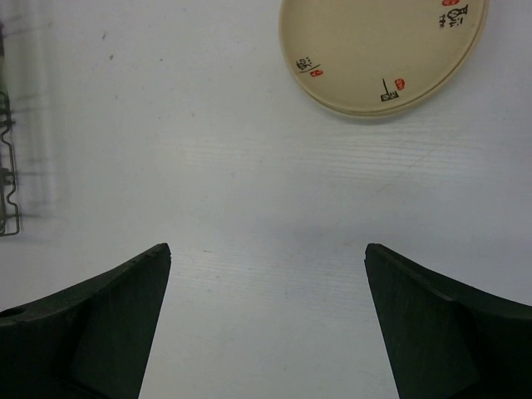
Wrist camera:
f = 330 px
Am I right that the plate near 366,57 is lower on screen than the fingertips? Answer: no
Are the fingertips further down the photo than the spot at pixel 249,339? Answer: no
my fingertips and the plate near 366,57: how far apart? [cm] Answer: 21.3
